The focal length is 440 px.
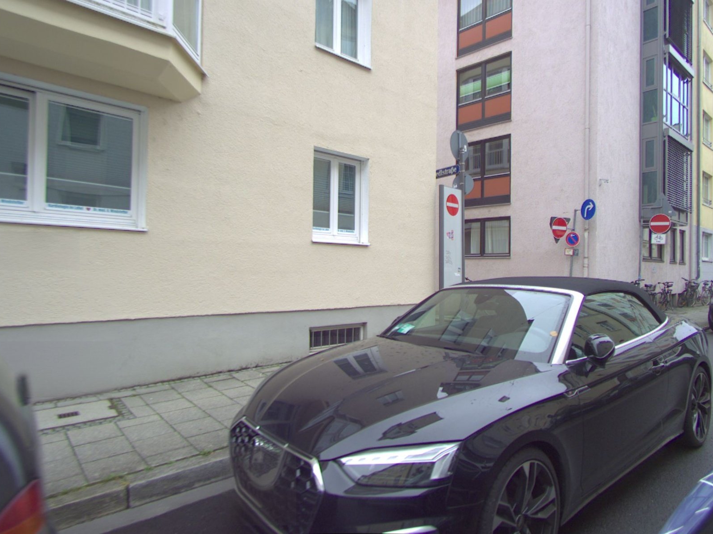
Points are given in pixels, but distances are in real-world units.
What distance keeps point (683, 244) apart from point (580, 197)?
828cm

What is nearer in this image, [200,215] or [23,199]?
[23,199]

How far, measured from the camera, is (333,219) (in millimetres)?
6946

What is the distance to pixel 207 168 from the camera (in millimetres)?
5411

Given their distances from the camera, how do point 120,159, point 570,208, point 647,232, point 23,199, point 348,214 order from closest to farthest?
point 23,199
point 120,159
point 348,214
point 570,208
point 647,232

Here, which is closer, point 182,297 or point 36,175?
point 36,175

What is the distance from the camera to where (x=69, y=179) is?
4.69m

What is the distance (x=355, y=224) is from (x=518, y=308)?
11.9 feet

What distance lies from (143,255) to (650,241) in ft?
56.3

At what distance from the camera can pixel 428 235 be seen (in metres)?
8.07

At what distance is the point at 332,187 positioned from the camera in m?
6.88

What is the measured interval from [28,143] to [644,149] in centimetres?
1672

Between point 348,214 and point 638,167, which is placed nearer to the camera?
point 348,214

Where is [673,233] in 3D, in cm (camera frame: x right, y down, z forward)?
(1209, -122, 1683)

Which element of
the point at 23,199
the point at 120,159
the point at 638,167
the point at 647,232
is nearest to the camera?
the point at 23,199

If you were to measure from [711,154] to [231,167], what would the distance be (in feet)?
77.7

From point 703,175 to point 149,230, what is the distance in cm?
2299

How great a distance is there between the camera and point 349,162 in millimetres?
7096

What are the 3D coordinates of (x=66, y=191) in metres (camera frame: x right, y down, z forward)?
(-3.04, -0.77, 4.64)

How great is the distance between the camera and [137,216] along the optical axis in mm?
5086

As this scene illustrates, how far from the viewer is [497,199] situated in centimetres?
1489

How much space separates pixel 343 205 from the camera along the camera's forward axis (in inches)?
279

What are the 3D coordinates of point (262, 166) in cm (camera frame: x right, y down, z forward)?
(-126, -130, 591)
